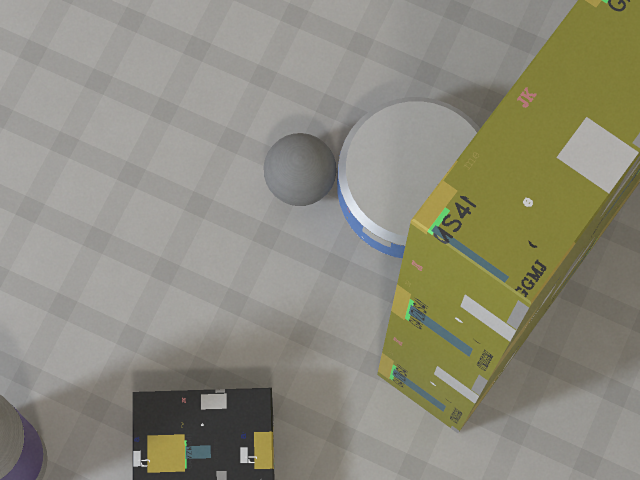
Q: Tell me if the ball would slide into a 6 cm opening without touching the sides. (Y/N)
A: Y
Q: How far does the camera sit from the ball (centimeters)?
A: about 87.2 cm
